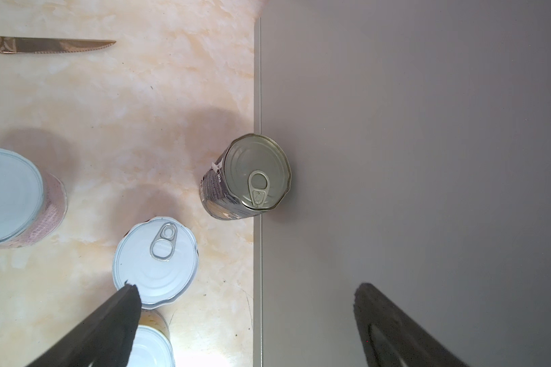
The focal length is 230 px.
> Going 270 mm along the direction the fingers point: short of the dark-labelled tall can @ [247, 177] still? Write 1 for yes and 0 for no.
0
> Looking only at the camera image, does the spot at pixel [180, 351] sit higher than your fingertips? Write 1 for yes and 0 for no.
0
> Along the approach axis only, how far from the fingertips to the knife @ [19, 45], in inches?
~9.2 in
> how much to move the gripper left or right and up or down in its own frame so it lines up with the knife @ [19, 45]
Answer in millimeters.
left: 256 mm, then up: 90 mm
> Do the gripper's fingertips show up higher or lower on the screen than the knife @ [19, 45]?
lower
